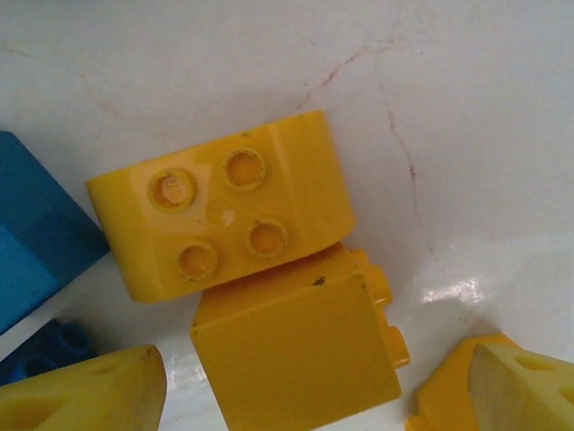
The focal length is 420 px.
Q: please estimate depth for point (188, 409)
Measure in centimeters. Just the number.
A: 12.3
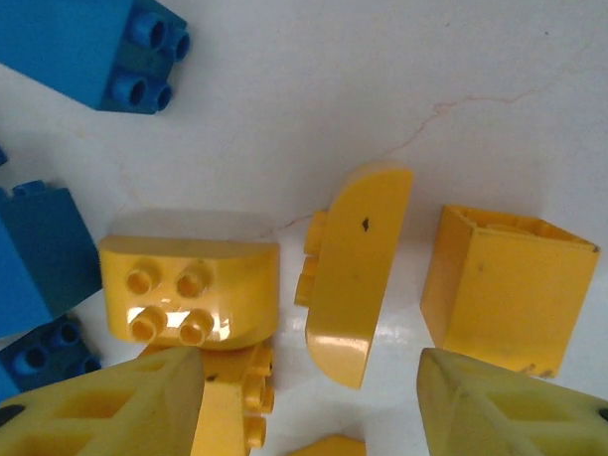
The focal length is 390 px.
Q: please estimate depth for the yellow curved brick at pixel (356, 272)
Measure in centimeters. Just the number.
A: 10.2
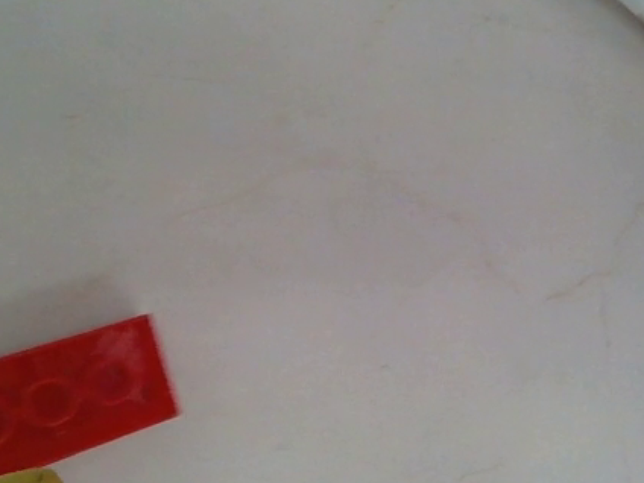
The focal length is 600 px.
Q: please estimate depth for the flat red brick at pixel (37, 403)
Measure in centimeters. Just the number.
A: 16.2
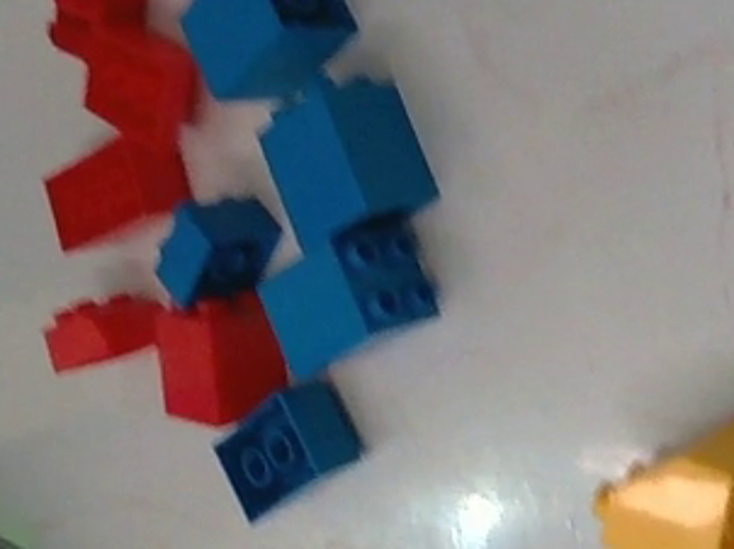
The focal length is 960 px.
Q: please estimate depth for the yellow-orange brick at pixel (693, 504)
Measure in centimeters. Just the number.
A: 20.4
